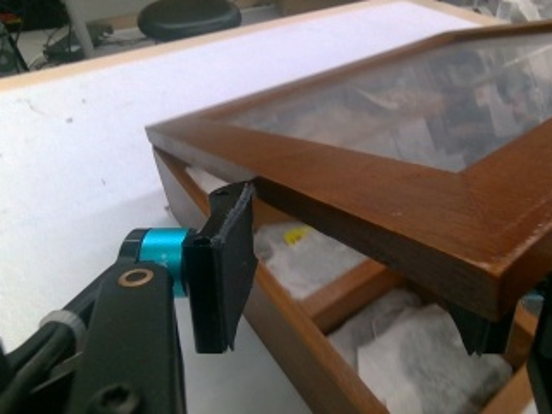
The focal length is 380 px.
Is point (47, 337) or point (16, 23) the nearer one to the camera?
point (47, 337)

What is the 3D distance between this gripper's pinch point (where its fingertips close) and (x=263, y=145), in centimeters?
4.6

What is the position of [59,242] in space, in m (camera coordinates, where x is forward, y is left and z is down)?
(0.229, 0.126, 0.021)

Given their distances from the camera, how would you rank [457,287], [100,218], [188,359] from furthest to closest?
[100,218] → [188,359] → [457,287]

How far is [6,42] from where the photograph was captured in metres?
1.383

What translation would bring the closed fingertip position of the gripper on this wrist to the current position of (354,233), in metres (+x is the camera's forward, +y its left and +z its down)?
(-0.030, 0.001, -0.002)

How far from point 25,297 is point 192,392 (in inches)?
4.19

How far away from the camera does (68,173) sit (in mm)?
277

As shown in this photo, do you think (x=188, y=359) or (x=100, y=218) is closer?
(x=188, y=359)

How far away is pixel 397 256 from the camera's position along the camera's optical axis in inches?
2.89

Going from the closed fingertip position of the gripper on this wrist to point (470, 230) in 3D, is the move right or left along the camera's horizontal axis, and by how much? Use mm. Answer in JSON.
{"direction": "right", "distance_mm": 17}

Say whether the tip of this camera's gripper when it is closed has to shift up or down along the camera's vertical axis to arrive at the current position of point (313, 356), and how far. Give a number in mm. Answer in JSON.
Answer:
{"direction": "down", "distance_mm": 41}

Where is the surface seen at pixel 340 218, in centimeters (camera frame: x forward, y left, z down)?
(8.4, -1.5, 0.3)

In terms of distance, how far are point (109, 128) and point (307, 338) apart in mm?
270

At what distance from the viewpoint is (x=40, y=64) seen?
6.165 feet

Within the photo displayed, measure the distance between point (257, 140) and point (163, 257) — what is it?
0.253 feet

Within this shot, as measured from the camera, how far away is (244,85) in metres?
0.371

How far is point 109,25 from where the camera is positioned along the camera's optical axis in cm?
222.7

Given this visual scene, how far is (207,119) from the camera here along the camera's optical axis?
197mm

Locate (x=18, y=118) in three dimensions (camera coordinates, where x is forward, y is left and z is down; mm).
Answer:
(338, 220, -76)

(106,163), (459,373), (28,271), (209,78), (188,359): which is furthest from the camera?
(209,78)

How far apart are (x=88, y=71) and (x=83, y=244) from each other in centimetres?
25.9

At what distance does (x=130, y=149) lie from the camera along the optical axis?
29.7 cm

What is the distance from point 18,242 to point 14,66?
5.024 feet

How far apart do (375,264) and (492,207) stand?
0.250 feet

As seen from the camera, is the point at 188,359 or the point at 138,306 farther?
the point at 188,359

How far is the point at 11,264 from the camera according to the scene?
21.8cm
